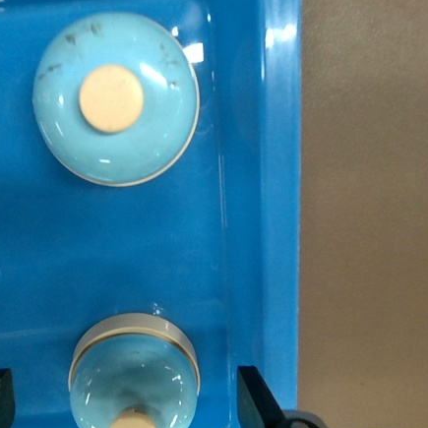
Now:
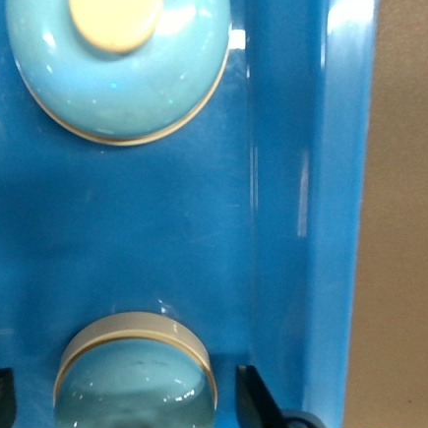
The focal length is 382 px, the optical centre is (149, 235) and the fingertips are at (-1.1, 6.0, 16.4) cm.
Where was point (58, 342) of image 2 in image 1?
[71, 339]
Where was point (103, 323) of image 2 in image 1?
[108, 322]
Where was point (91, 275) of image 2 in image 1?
[97, 284]
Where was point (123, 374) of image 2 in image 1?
[123, 362]
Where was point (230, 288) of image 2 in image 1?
[210, 291]
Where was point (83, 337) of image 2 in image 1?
[92, 334]
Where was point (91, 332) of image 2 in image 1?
[98, 329]
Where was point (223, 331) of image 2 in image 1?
[206, 323]
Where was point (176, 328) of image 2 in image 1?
[167, 326]
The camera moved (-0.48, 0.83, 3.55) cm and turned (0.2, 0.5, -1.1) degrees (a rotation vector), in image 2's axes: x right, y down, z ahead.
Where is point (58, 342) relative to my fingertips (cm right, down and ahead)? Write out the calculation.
Match in image 1: (71, 339)
Lens distortion: small
With the camera's turn undone = (71, 339) rotated by (-0.2, -0.5, 1.1) degrees = (65, 339)
Shift in x = 65 - 58 = 7 px, too small to triangulate
Estimated depth ~ 15.3 cm
Right of the camera = (x - centre x) * depth / focal length = (58 - 149) * 15.3 / 382 = -3.6 cm
Down from the camera = (y - centre y) * depth / focal length = (342 - 235) * 15.3 / 382 = 4.3 cm
From the fingertips = (right, down, depth) - fingertips = (-3.6, 4.3, 15.3) - (-1.1, 6.0, 16.4) = (-2.5, -1.7, -1.1) cm
Between the fingers? no
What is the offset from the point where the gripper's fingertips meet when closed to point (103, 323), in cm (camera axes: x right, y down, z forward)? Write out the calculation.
Match in image 1: (108, 322)
Lens distortion: small
With the camera's turn undone = (108, 322) rotated by (-0.2, -0.5, 1.1) degrees = (103, 323)
Shift in x = 103 - 103 = 0 px, too small to triangulate
Estimated depth ~ 14.6 cm
Right of the camera = (x - centre x) * depth / focal length = (103 - 149) * 14.6 / 382 = -1.8 cm
Down from the camera = (y - centre y) * depth / focal length = (323 - 235) * 14.6 / 382 = 3.4 cm
From the fingertips = (right, down, depth) - fingertips = (-1.8, 3.4, 14.6) - (-1.1, 6.0, 16.4) = (-0.7, -2.6, -1.8) cm
Between the fingers? no
